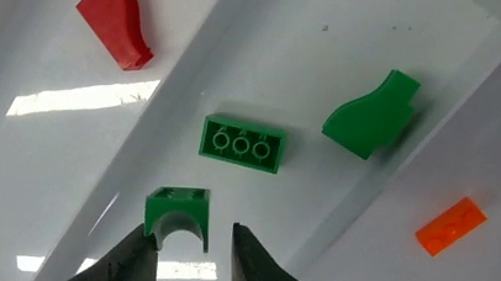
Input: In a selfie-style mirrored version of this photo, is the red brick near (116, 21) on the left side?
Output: no
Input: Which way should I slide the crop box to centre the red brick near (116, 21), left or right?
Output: left
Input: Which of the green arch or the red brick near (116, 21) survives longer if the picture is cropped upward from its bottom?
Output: the red brick
